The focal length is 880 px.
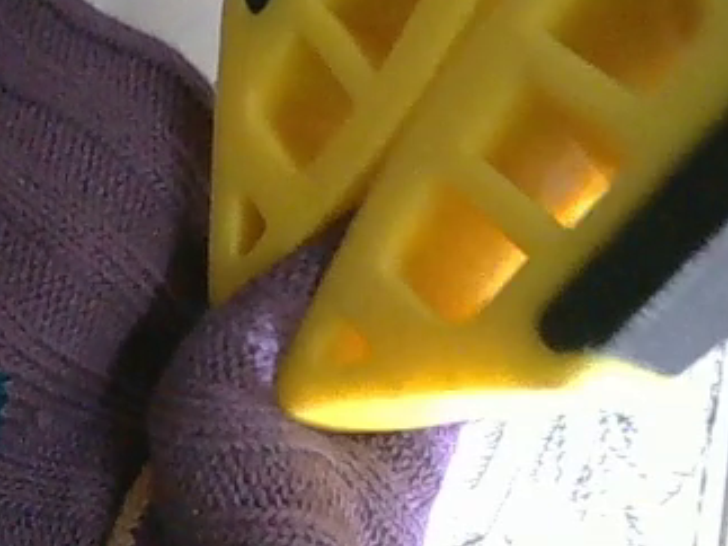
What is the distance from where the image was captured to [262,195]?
0.09 m

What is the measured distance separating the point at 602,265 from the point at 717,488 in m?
0.19

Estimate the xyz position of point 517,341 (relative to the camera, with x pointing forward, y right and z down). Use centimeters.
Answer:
(7.1, 1.2, 0.6)

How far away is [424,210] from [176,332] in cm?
4.1

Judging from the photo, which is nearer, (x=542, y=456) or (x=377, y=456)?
(x=377, y=456)

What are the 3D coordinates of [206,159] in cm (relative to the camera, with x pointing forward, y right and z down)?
(10.8, -2.0, -1.4)

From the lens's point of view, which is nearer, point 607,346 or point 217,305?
point 607,346

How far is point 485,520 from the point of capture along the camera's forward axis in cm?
16.4

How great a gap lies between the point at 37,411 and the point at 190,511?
21mm

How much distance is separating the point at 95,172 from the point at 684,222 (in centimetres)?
6.4

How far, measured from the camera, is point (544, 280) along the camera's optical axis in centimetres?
6.9

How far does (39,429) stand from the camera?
91 mm

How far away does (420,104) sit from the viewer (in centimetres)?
7.6

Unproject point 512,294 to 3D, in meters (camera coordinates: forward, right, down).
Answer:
(0.071, 0.012, 0.002)

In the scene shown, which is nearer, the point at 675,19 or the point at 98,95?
the point at 675,19

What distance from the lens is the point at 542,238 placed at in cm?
6.9

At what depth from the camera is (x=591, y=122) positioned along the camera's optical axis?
0.07 metres

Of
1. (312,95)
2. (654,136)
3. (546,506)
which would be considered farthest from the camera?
(546,506)

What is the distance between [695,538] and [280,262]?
0.574 ft

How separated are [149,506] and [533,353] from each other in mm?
49

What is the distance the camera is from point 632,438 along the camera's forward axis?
0.678 ft

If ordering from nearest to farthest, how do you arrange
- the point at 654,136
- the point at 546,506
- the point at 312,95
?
the point at 654,136 < the point at 312,95 < the point at 546,506

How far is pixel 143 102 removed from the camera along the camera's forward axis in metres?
0.10
